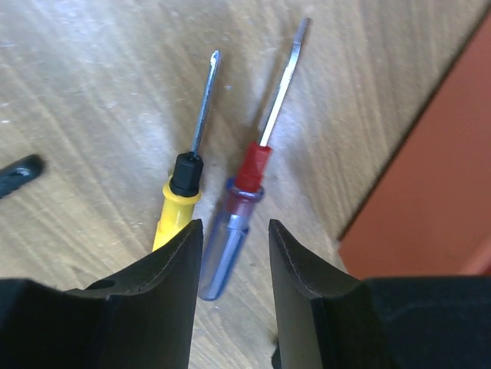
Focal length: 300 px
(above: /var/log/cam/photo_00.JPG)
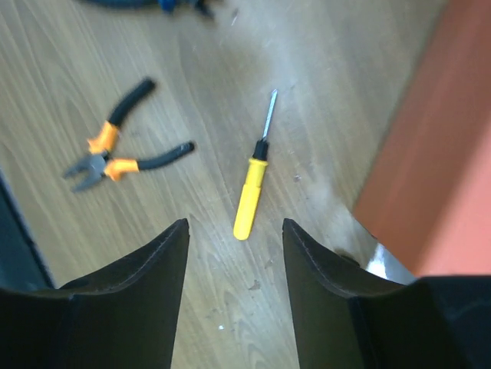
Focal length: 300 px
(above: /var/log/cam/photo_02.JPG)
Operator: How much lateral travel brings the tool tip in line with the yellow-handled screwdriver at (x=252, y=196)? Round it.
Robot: Right: 0.01 meters
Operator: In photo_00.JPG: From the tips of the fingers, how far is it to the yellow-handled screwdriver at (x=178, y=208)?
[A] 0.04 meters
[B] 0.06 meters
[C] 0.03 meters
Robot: [C] 0.03 meters
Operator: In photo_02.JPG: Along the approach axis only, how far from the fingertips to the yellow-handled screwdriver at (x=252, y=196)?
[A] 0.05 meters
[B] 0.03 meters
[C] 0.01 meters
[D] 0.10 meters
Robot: [D] 0.10 meters
